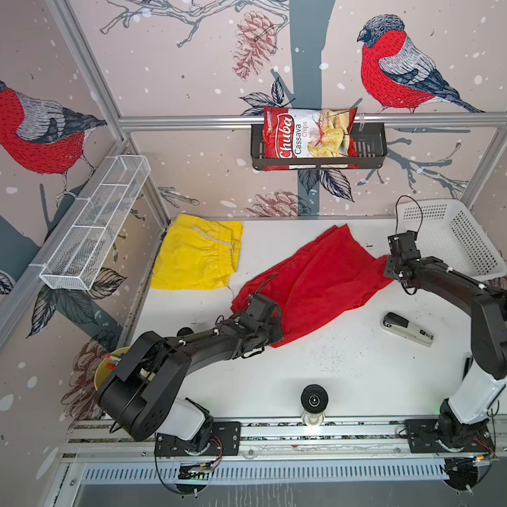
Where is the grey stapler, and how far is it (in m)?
(391, 322), 0.902 m
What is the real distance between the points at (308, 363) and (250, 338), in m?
0.264
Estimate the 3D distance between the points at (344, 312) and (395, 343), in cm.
17.1
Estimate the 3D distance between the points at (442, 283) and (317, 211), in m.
0.721
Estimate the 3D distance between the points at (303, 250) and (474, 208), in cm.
69.5
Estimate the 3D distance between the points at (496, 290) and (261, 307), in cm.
47.4
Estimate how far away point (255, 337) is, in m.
0.697
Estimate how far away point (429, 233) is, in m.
1.200
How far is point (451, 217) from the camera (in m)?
1.195
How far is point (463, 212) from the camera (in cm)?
113.9
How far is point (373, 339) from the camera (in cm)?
91.6
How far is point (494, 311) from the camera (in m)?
0.497
